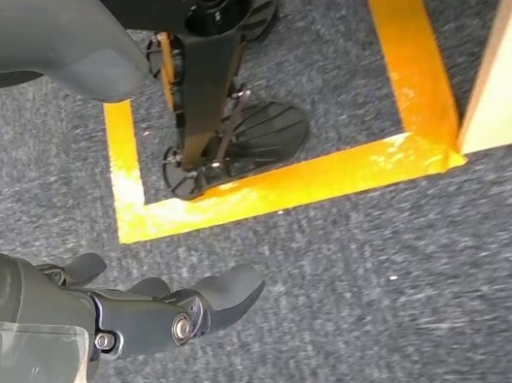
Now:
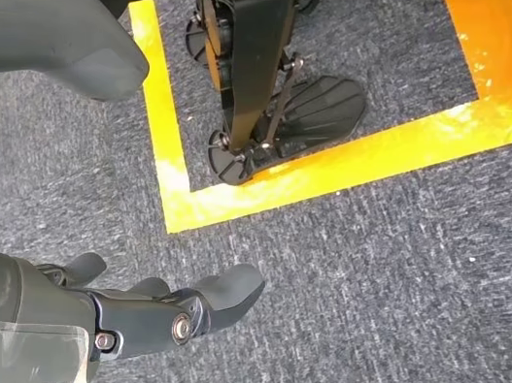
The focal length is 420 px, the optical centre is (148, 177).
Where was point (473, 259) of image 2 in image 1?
[394, 277]
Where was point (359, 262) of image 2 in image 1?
[297, 277]
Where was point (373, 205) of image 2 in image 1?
[311, 224]
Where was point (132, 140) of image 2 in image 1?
[90, 150]
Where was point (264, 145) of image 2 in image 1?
[215, 164]
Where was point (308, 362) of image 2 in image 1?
[247, 371]
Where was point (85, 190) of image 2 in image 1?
[40, 198]
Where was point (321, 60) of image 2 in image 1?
[270, 87]
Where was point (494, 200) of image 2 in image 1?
[414, 224]
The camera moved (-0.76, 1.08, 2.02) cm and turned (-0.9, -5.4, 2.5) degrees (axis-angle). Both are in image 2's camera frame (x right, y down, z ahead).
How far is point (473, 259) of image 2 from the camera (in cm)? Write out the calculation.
Match in image 1: (394, 277)
Lens distortion: too large to triangulate
Depth ≈ 47.4 cm
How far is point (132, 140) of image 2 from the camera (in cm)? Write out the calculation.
Match in image 1: (90, 150)
Lens distortion: small
Corrected for the turn = (90, 150) rotated by (0.9, 5.4, -2.5) degrees = (129, 145)
Shift in y = 145 - 140 = 5 px, too small to triangulate
Depth ≈ 81.9 cm
